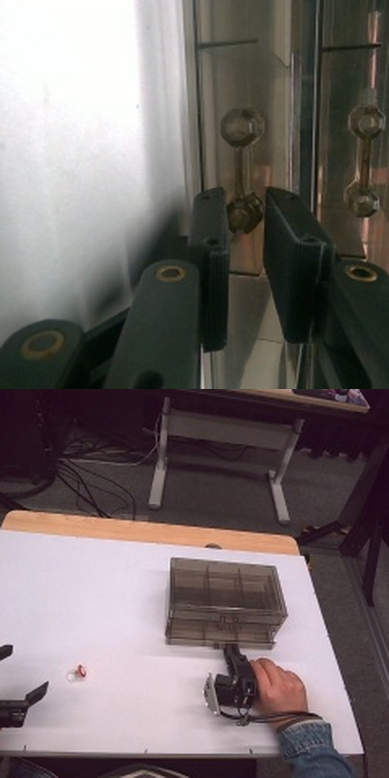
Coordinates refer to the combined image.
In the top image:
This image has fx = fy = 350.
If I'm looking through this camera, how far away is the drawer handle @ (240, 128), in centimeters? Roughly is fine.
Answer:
about 9 centimeters
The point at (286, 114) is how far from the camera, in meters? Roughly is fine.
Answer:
about 0.09 meters
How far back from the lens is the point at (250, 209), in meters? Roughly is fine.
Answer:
about 0.10 meters
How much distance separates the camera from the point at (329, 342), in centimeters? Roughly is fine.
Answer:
about 7 centimeters
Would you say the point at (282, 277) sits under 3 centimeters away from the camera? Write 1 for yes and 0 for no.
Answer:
0
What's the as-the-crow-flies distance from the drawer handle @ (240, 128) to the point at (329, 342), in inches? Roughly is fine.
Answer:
about 2 inches
